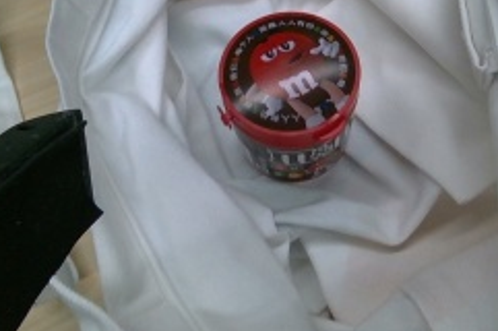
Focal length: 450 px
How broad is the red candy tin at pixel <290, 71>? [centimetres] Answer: 5.9
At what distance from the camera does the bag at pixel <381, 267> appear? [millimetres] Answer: 225
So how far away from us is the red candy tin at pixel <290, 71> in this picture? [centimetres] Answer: 19.8
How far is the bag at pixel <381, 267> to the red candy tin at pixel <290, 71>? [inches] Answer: 4.3
